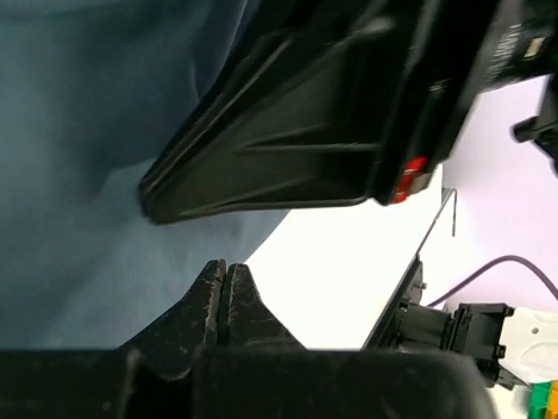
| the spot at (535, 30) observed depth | 17cm |
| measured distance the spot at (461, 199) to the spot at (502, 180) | 7cm |
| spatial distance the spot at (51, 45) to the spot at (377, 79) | 11cm |
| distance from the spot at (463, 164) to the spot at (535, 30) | 62cm |
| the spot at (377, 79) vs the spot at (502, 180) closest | The spot at (377, 79) |
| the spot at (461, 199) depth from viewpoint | 80cm |
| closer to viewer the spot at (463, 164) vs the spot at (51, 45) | The spot at (51, 45) |
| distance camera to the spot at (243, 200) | 17cm |
